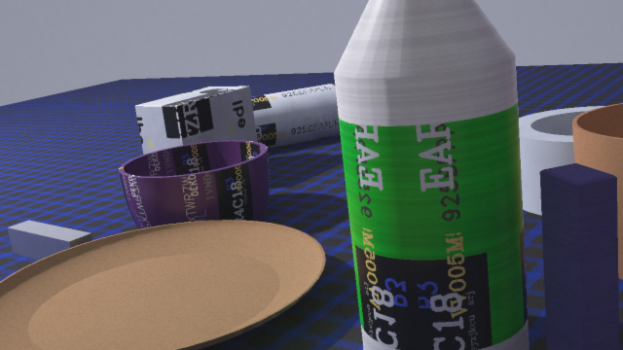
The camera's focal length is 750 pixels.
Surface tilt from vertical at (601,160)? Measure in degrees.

2

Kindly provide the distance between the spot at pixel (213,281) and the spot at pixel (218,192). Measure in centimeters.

9.0

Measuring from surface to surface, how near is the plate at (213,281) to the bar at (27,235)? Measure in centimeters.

0.6

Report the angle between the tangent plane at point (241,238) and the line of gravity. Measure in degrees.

67

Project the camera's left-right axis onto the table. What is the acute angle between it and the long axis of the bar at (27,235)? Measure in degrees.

39

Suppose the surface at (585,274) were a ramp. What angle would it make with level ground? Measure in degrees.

90

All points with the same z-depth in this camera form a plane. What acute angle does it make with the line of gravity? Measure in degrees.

14

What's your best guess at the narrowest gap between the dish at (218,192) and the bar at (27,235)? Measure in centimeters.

3.8

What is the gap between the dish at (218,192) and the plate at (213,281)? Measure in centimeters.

0.7

